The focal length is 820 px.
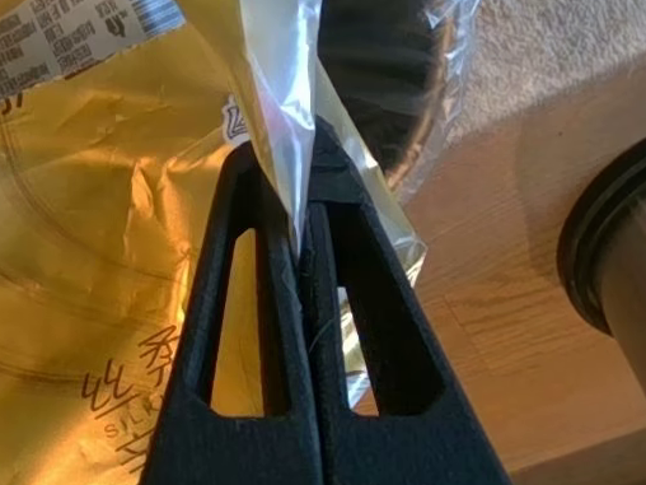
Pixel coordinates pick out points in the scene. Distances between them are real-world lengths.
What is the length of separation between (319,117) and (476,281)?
0.574 m

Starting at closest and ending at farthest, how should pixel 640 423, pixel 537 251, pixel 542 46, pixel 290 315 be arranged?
pixel 290 315, pixel 542 46, pixel 537 251, pixel 640 423

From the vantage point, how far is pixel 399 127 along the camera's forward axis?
0.592 ft

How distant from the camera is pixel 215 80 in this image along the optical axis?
0.128 metres

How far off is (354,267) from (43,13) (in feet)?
0.193

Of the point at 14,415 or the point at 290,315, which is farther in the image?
the point at 14,415

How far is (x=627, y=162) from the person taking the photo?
2.008ft

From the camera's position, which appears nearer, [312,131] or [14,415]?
[312,131]

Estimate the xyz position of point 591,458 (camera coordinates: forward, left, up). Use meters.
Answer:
(0.881, -0.268, -0.217)

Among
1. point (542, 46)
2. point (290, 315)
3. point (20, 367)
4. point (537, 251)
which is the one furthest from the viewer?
point (537, 251)

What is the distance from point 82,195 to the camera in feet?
0.426

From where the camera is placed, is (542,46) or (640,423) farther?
(640,423)

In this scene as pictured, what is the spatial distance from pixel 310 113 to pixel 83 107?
39 mm

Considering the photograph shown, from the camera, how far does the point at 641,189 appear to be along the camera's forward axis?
0.615 meters

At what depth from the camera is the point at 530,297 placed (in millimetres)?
706

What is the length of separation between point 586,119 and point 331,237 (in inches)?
20.03

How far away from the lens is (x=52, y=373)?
138 mm

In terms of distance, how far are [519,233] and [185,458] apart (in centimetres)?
59.9

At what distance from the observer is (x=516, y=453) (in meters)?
0.860

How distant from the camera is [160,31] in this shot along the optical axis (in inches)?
4.70

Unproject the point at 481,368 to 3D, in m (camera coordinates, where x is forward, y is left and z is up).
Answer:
(0.764, -0.138, -0.112)

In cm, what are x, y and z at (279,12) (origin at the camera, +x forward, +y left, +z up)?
(10.9, 0.6, 3.1)

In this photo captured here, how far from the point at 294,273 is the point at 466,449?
0.032 m
